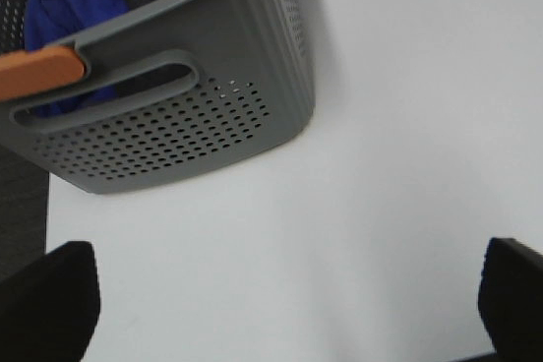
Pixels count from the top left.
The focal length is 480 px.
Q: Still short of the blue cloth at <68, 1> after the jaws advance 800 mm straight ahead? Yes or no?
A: No.
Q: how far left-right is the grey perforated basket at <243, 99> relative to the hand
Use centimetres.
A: Left 3.0 cm.
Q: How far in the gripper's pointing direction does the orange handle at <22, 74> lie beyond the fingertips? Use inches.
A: 6.5 in.
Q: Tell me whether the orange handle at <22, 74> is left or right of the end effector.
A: Left.
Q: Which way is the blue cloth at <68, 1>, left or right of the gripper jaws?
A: Left.
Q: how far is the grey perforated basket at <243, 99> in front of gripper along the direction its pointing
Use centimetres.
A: 23.6 cm.
